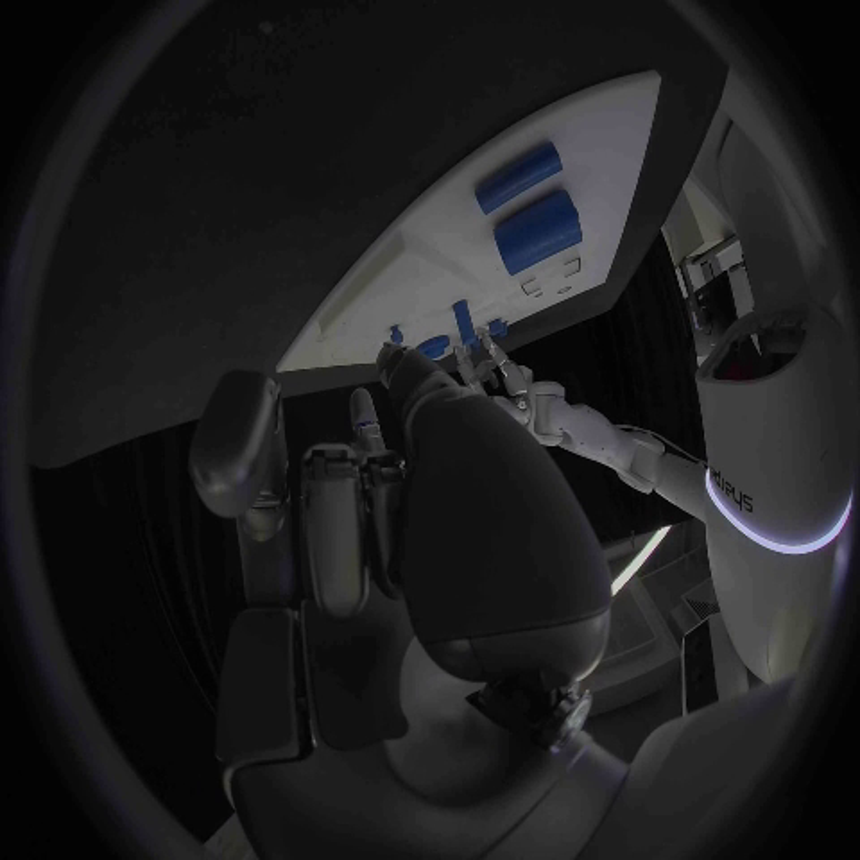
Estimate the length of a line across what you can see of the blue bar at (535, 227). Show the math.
Actual span: about 3.0 cm
Edge pixels: (525, 208), (549, 255)
Apparent span = sqrt((549 - 525)^2 + (255 - 208)^2) = 53 px
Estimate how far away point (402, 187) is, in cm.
10.3
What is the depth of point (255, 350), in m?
0.198
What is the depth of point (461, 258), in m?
0.185
